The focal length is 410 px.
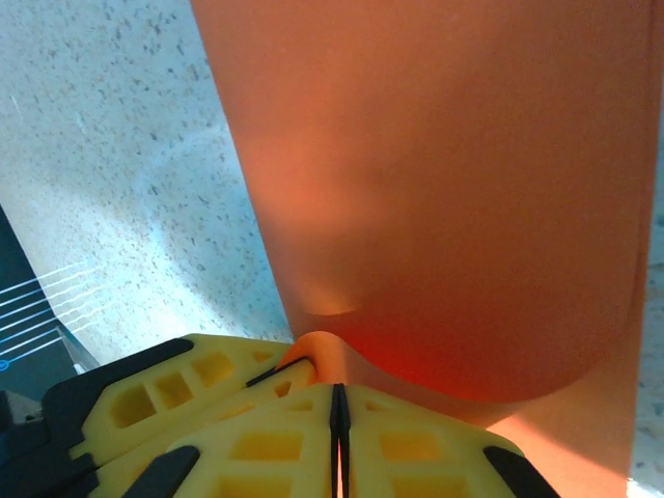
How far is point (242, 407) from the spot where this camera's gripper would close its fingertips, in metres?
0.033

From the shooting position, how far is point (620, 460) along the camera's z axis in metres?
0.074

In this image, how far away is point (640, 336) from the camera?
0.209 ft

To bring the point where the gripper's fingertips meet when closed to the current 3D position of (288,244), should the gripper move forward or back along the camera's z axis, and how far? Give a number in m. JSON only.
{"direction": "forward", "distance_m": 0.026}

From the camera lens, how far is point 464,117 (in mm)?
69

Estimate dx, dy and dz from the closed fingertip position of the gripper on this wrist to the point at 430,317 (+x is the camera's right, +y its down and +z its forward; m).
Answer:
(0.021, -0.020, 0.000)

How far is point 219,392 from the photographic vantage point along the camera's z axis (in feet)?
0.370

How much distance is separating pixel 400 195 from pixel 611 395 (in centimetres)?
5.3

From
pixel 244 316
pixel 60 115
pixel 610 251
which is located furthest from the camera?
pixel 60 115

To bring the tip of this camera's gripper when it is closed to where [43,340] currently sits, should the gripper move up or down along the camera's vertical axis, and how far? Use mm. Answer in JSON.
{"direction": "down", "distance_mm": 108}

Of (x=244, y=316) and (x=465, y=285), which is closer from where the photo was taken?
(x=465, y=285)

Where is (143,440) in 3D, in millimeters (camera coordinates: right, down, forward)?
(-47, 46, 100)

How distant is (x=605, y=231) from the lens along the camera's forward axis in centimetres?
6.1

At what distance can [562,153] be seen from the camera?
0.061 metres

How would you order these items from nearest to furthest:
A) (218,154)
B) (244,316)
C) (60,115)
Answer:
(218,154) < (244,316) < (60,115)

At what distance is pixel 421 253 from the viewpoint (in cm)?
8.7

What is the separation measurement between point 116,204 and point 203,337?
12.6cm

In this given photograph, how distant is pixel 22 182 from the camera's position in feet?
1.231

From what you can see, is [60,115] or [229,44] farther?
[60,115]

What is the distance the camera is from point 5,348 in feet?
2.038

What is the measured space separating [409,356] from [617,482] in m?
0.047

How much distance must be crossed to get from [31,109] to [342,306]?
26.2 centimetres

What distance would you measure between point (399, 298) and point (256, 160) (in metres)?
0.055

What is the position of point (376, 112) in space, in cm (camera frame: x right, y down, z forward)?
(0.8, -2.8, 8.1)

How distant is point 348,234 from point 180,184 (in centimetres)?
8.3

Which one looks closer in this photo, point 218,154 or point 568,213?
point 568,213

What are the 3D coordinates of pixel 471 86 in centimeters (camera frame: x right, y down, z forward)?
(2.3, -2.7, 6.6)
